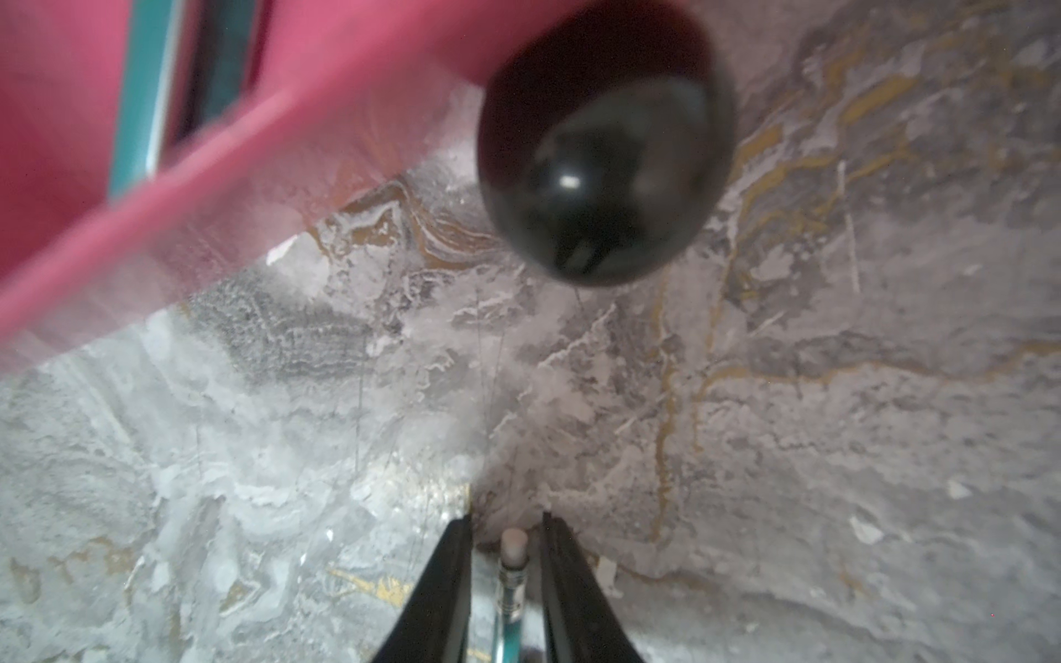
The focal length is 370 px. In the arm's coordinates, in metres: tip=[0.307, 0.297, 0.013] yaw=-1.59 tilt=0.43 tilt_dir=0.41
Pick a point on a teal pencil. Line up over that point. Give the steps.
Teal pencil: at (511, 579)
Spot straight below the gripper: (514, 529)
Gap right in the picture ≈ -0.001 m
Gap up in the picture ≈ -0.013 m
Picture right, in the arm's axes = (cos(yaw), sin(yaw)) = (cos(-1.59), sin(-1.59)) = (-0.019, -1.000)
Picture up, in the arm's axes = (-sin(yaw), cos(yaw)) = (1.000, -0.019)
Move = gap right × picture right + gap up × picture up = -0.001 × (-0.019, -1.000) + (-0.013) × (1.000, -0.019) = (-0.013, 0.001) m
Goal = tip + move = (0.307, 0.297) + (-0.013, 0.001) = (0.294, 0.298) m
Length of the move = √((-0.013)² + 0.001²) = 0.013 m
Lined up to begin with (within 0.02 m)? 0.013 < 0.02, so yes
